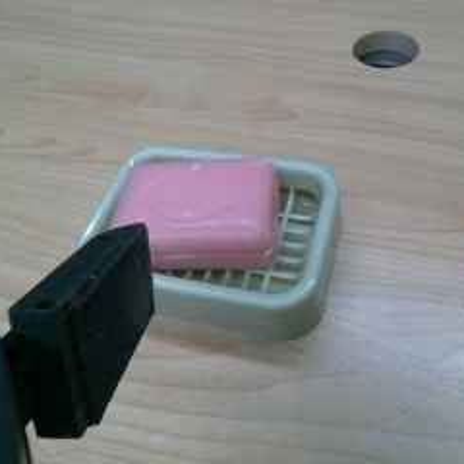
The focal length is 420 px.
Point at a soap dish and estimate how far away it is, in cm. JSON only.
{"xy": [267, 302], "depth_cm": 17.7}
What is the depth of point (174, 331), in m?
0.208
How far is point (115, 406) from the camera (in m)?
0.190
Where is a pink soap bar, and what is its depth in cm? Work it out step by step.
Location: (202, 202)
Edges: (114, 216), (277, 212)
Apparent size = √((277 - 114)² + (216 - 212)²) = 163 px
Actual size ≈ 7.7 cm
Depth = focal length × actual size / apparent size = 420 × 7.7 / 163 = 19.8 cm
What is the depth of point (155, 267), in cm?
19.8
